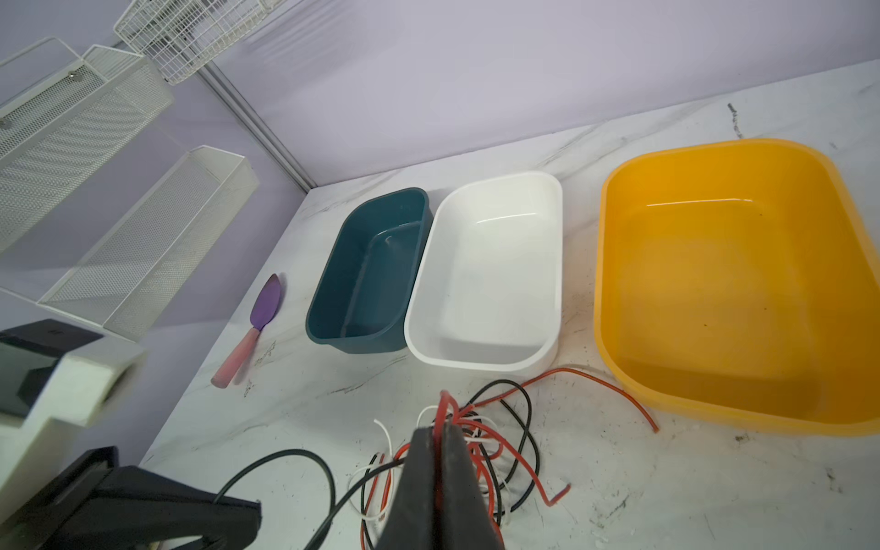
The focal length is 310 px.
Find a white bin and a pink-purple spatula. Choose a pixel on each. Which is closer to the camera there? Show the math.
White bin: at (484, 314), depth ≈ 37.8 cm
Pink-purple spatula: at (264, 310), depth ≈ 58.6 cm
Depths: 37.8 < 58.6
Closer: white bin
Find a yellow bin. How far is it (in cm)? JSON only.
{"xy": [738, 272], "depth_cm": 28.7}
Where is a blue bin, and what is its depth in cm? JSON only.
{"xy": [355, 316], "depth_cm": 47.4}
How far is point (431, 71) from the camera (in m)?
0.525
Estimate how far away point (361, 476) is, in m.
0.336
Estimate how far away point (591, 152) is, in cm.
45.4
